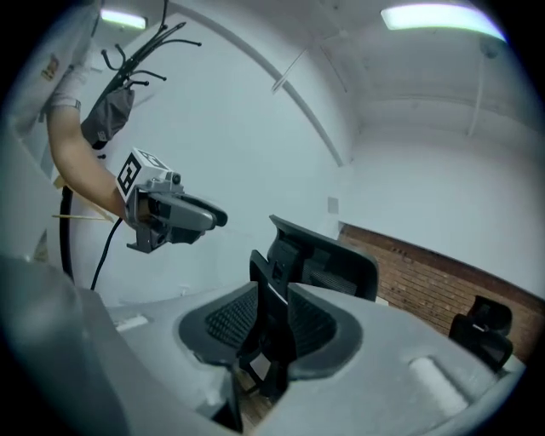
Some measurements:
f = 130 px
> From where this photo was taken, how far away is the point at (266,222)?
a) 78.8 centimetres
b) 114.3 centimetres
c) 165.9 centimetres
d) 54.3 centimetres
b) 114.3 centimetres
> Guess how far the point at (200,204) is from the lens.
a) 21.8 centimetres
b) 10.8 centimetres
a) 21.8 centimetres
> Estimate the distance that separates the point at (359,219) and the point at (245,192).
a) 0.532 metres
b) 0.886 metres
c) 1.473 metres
c) 1.473 metres
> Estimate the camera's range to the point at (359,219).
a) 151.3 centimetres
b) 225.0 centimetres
a) 151.3 centimetres
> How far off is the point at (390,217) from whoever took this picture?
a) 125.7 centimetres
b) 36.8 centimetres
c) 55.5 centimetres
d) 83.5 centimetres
a) 125.7 centimetres
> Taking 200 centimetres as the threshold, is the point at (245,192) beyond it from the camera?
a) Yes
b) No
b) No
